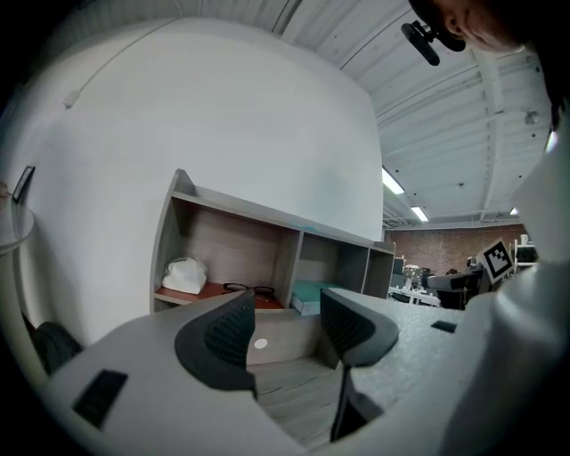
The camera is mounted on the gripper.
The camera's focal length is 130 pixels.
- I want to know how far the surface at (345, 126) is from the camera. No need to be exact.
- 641 millimetres.
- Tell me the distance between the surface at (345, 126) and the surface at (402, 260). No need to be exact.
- 2628 millimetres.
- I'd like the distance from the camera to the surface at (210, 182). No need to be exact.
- 357 millimetres.
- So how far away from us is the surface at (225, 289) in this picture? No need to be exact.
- 322 millimetres.
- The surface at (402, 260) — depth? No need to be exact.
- 2048 millimetres.
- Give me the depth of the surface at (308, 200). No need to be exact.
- 499 millimetres.
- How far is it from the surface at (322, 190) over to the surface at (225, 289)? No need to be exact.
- 492 millimetres.
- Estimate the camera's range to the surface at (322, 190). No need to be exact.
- 532 millimetres.
